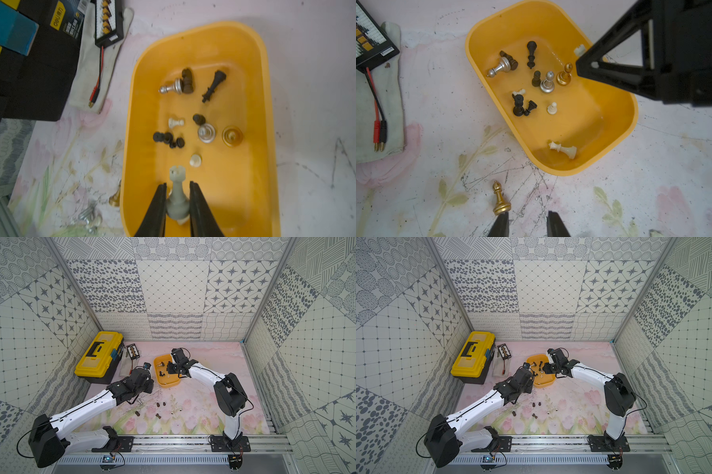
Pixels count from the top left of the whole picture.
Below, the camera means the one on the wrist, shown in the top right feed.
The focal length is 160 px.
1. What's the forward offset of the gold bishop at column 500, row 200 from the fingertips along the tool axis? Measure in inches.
3.7 in
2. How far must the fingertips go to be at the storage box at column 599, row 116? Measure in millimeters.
225 mm
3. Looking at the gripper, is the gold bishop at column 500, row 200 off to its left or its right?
left
